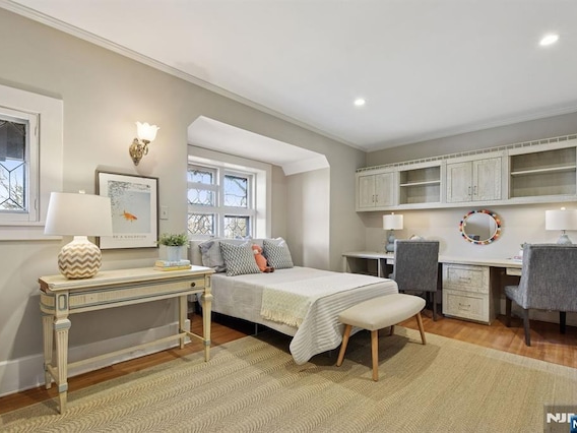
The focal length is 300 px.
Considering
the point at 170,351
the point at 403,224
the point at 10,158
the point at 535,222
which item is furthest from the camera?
the point at 403,224

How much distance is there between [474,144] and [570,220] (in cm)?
145

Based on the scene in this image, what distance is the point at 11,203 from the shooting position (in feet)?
6.70

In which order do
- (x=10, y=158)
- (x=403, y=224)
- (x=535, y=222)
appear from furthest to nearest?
(x=403, y=224) → (x=535, y=222) → (x=10, y=158)

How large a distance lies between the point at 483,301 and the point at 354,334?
5.54 ft

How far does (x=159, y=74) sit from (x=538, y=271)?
395cm

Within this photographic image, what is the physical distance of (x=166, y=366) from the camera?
238 centimetres

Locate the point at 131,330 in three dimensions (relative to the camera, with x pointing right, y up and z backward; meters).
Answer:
(-1.33, -0.97, -2.55)

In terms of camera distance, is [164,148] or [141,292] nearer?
[141,292]

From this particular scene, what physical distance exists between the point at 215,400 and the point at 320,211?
3.16 meters

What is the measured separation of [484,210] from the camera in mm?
4179

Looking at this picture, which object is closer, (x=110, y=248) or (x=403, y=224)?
(x=110, y=248)

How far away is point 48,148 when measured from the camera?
2.13 m

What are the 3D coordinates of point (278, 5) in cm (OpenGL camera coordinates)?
(-6, 138, -199)

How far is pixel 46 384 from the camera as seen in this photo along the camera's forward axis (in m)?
2.06

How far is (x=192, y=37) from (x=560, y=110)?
412cm

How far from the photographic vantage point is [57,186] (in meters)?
2.17

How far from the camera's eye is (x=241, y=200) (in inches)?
188

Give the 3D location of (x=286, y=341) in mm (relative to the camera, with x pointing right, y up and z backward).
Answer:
(-17, -1203, -2947)

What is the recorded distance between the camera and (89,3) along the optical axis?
1995mm

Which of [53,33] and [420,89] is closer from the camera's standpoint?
[53,33]

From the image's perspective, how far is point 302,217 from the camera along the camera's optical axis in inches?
195

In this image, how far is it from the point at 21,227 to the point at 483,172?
15.5 ft
